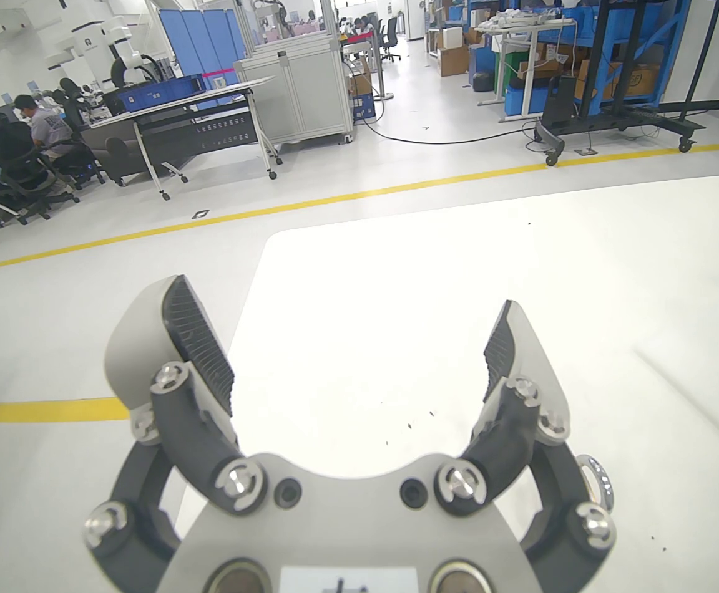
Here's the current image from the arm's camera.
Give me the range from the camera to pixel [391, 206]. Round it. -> Around 194 centimeters.
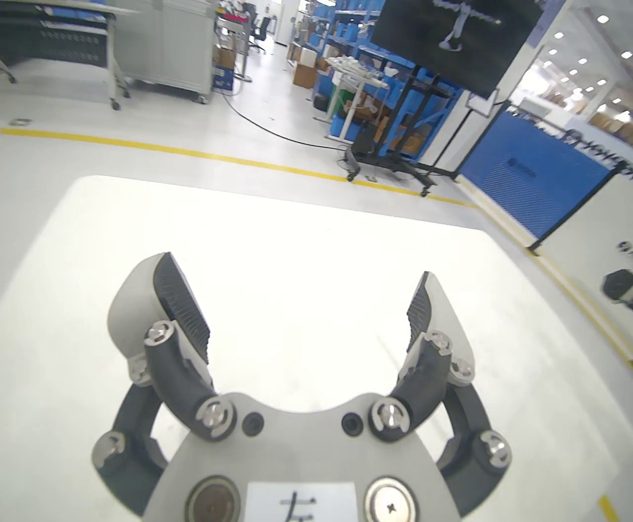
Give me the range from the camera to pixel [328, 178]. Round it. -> Around 220 centimeters.
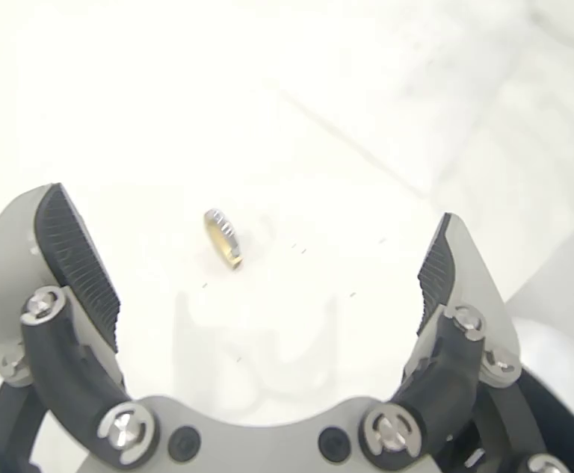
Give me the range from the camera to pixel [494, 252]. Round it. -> Around 35 centimeters.
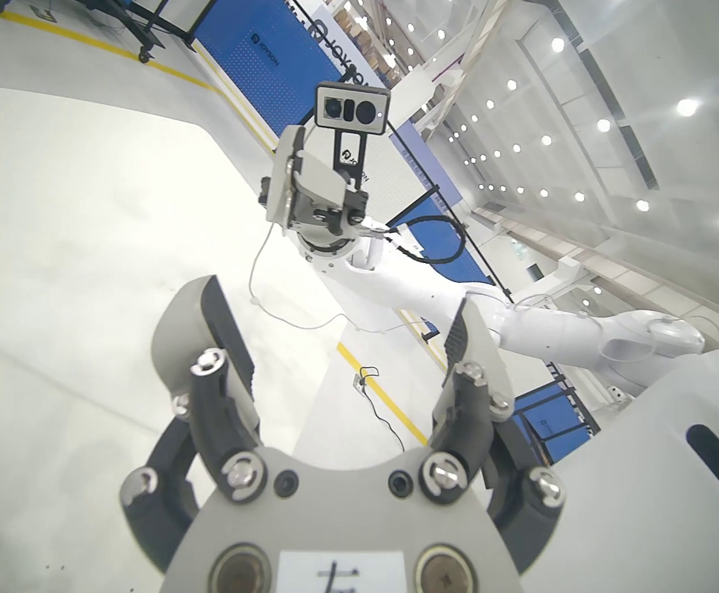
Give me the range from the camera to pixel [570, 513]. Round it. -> Around 29 centimeters.
